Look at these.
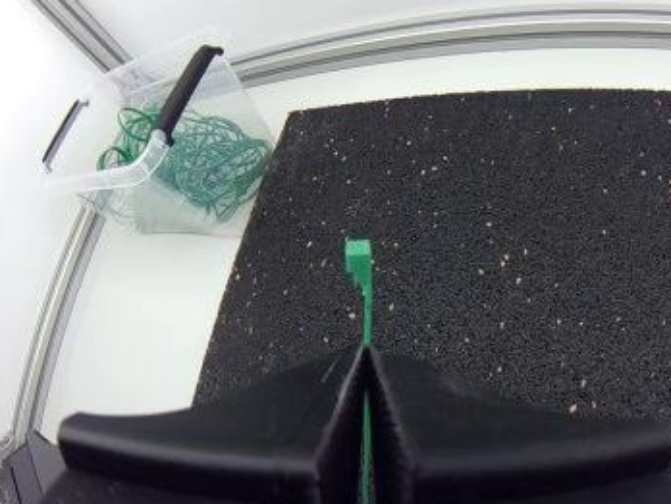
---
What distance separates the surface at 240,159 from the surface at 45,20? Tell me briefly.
About 486 mm apart.
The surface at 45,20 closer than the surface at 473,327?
No.
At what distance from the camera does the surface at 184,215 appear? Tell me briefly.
The depth is 461 mm.
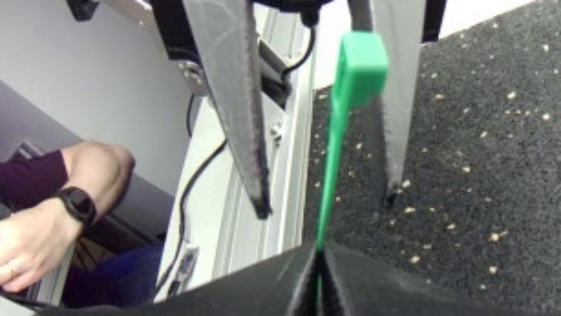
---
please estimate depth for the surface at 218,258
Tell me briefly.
Depth: 367 mm.
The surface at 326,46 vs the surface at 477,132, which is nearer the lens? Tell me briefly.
The surface at 477,132, it seems.
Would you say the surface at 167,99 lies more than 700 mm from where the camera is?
Yes.
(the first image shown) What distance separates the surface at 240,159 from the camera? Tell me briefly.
I'd say 481 mm.
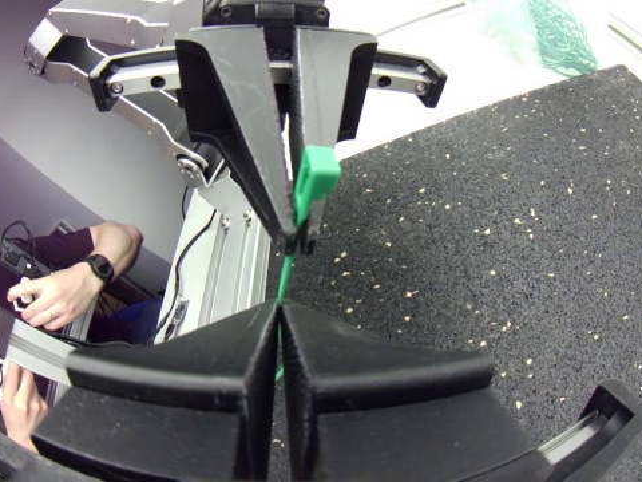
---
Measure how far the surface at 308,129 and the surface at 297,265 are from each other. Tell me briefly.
~272 mm
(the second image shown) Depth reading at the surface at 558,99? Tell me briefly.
Around 247 mm.
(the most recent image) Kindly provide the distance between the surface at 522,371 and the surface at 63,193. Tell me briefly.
About 1444 mm, straight-line.
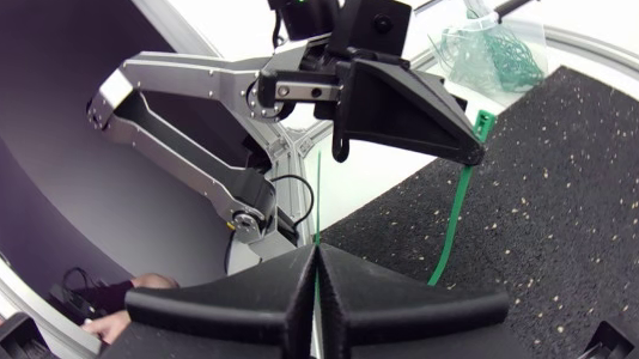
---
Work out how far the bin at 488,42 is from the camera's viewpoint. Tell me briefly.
Roughly 311 mm from the viewpoint.
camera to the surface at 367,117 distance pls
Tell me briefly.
Roughly 153 mm.
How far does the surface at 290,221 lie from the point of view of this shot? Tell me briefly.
441 mm, roughly.
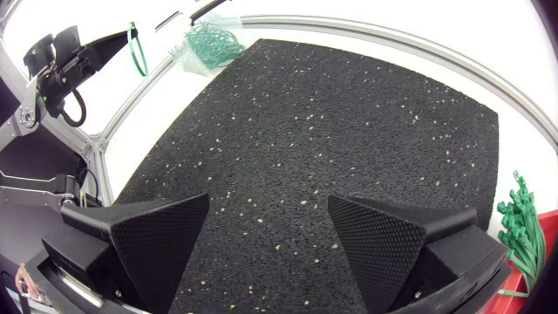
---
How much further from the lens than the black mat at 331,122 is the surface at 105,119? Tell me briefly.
by 280 mm
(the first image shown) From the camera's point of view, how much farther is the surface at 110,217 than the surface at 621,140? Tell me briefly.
227 mm.
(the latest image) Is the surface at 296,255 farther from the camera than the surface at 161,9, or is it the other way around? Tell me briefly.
The surface at 161,9 sits farther back.
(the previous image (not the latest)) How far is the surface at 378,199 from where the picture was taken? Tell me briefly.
Somewhere near 427 mm.
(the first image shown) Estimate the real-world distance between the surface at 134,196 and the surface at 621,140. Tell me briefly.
Just about 487 mm.
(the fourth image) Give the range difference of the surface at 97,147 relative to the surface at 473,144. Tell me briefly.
Close to 997 mm.
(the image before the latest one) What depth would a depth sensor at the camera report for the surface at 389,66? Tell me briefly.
About 144 mm from the camera.
